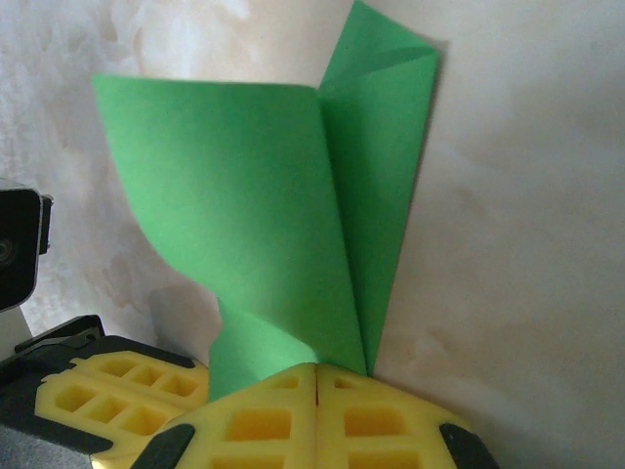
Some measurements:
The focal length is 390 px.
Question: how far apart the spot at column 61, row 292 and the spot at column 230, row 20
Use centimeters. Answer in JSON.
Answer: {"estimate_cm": 27.2}

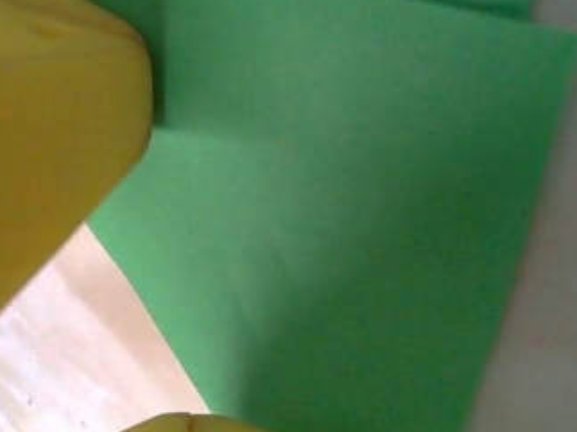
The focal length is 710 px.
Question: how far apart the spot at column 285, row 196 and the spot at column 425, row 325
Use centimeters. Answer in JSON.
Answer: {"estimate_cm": 2.2}

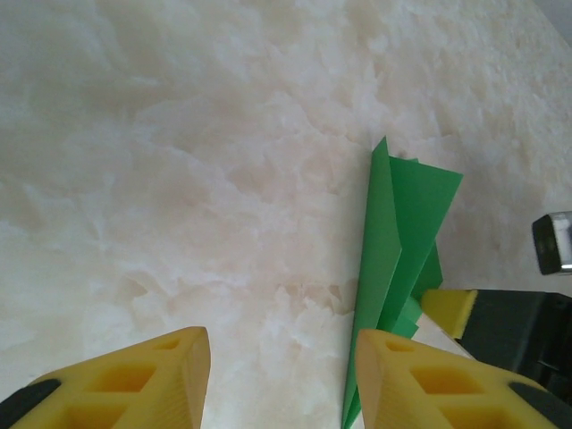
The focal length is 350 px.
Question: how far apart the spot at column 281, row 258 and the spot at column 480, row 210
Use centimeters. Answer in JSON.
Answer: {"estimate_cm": 24.8}

